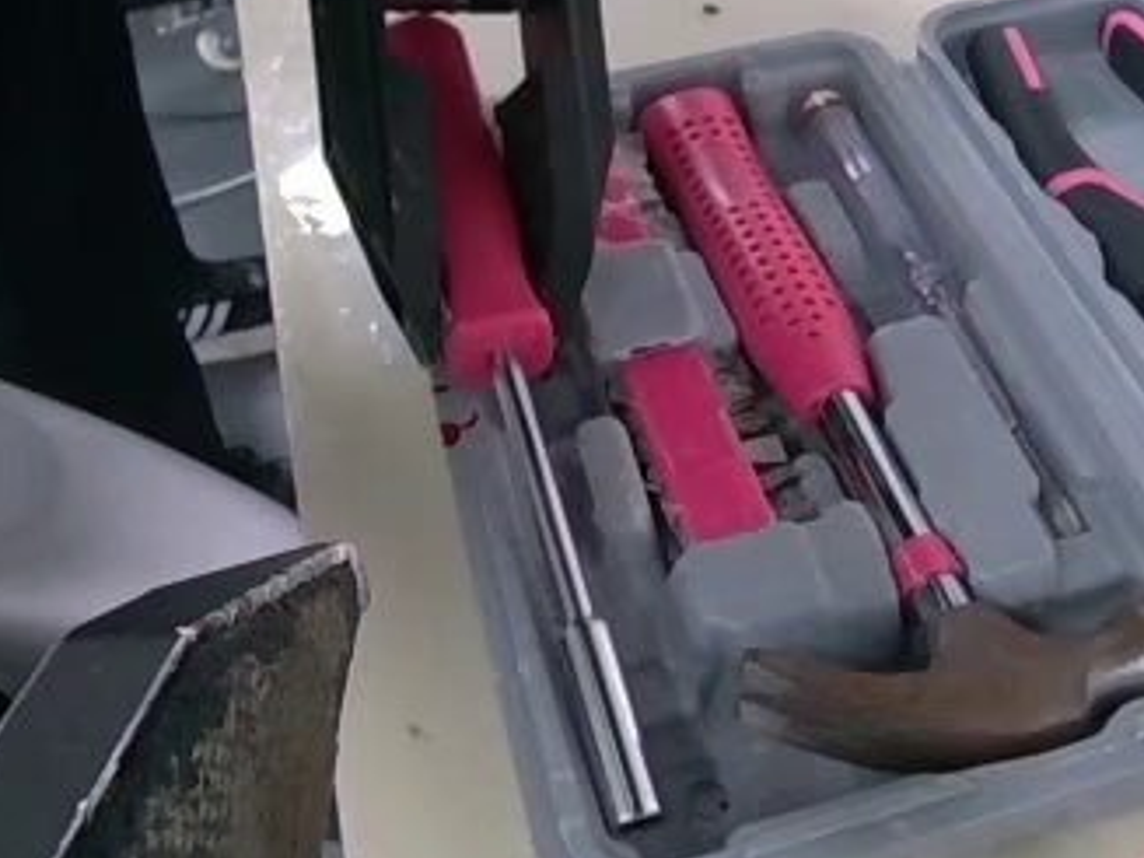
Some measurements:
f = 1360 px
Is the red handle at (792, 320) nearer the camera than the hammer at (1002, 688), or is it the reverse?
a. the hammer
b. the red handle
a. the hammer
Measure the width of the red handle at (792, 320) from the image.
2.1 centimetres.
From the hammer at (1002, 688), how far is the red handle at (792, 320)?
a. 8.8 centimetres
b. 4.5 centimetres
a. 8.8 centimetres
